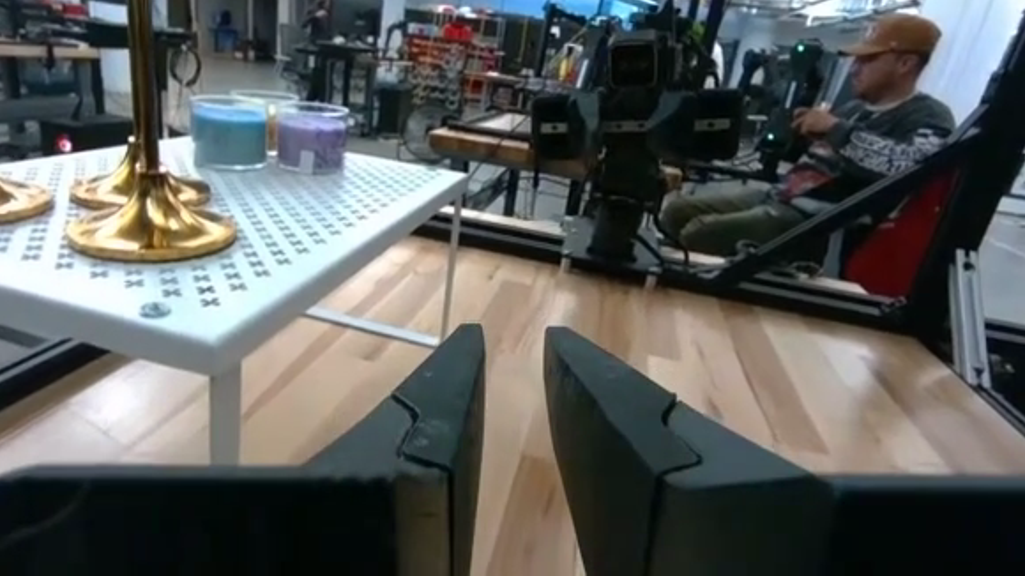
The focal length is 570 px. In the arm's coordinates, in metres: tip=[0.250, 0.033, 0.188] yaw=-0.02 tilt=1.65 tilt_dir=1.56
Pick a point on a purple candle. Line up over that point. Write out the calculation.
Purple candle: pixel (311, 122)
Spot straight below the gripper: below the picture
Offset right in the picture: about -0.125 m
Offset up in the picture: about 0.320 m
Picture right, in the arm's axes = (cos(yaw), sin(yaw)) = (cos(-0.02), sin(-0.02)) = (1.000, -0.020)
Picture up, in the arm's axes = (-sin(yaw), cos(yaw)) = (0.020, 1.000)
Move = offset right * picture right + offset up * picture up = -0.125 * (1.000, -0.020) + 0.320 * (0.020, 1.000) = (-0.119, 0.323) m
Goal = tip + move = (0.250, 0.033) + (-0.119, 0.323) = (0.131, 0.356) m
Length of the move = sqrt((-0.119)^2 + 0.323^2) = 0.344 m
Lined up to begin with (within 0.02 m)? 0.344 >= 0.02, so no
